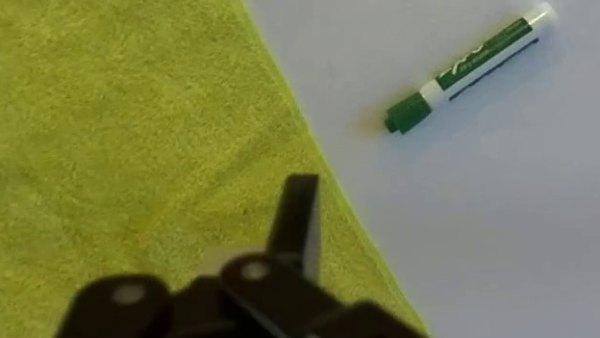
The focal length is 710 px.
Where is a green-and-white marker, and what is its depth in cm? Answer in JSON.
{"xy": [517, 36], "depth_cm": 42.3}
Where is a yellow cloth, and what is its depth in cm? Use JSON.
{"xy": [35, 137], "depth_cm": 40.5}
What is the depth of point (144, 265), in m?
0.444
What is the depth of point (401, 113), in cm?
42.5
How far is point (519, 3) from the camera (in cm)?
42.2
